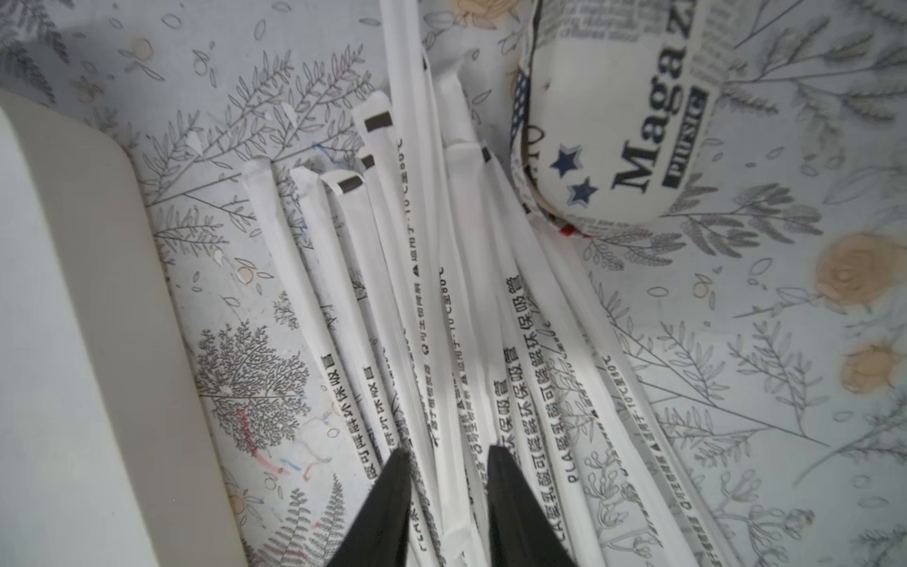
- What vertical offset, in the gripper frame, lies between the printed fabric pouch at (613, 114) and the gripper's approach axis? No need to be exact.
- 9 cm up
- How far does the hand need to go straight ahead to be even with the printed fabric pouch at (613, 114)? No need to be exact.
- 4 cm
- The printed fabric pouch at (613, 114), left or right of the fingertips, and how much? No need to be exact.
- 5 cm right
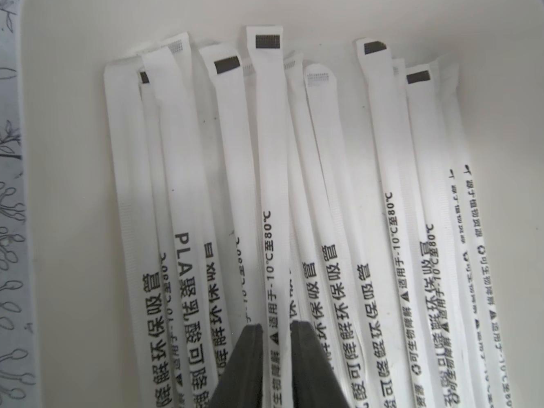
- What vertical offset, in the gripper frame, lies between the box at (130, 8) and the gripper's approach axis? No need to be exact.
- 9 cm up
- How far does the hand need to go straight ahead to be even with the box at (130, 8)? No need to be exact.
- 5 cm
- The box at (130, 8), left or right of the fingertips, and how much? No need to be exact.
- 5 cm left
